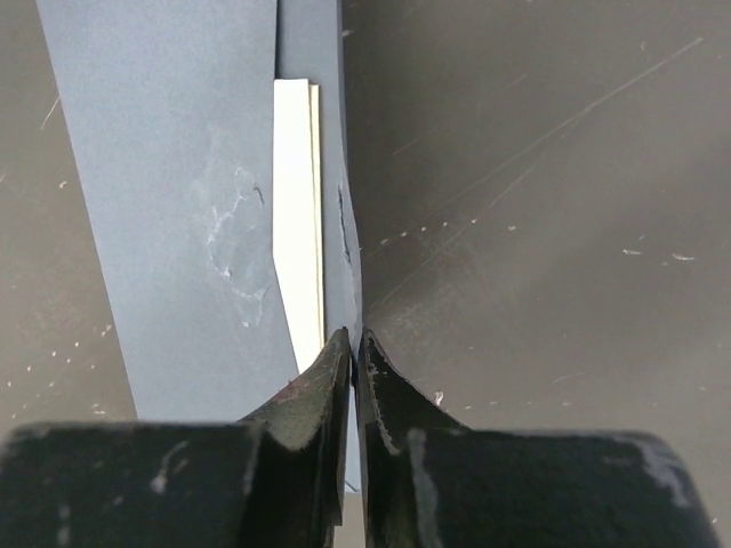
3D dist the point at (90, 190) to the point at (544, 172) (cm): 18.1
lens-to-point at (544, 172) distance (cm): 17.6
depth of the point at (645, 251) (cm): 18.7
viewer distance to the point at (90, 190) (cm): 17.7
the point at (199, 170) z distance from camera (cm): 17.4
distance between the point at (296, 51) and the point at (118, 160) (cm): 8.1
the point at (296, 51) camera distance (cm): 16.1
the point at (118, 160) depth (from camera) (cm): 17.3
